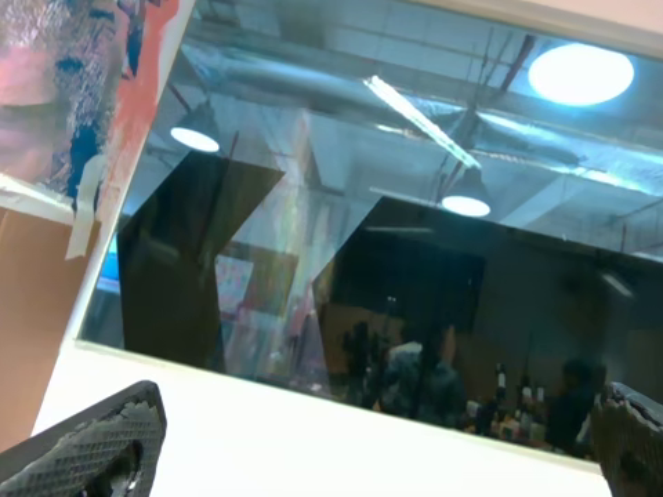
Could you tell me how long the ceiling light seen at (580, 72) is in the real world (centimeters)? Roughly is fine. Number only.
22
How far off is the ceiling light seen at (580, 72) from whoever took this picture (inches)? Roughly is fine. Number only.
38
